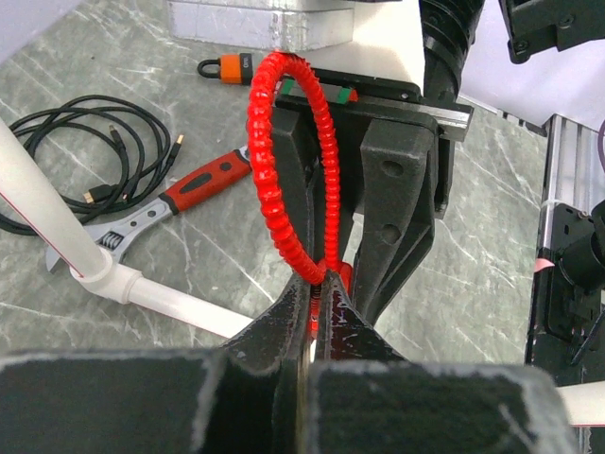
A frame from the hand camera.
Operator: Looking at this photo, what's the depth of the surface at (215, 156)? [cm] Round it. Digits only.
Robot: 51
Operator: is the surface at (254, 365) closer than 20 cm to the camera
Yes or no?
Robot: yes
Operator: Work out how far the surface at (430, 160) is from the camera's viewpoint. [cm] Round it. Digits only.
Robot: 14
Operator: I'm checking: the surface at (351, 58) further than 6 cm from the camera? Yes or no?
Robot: yes
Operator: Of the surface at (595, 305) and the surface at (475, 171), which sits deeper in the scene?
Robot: surface at (475, 171)
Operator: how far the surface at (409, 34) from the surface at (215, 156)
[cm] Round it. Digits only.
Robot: 41
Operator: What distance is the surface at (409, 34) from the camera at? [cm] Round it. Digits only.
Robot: 12
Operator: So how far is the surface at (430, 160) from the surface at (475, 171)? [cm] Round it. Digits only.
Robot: 47
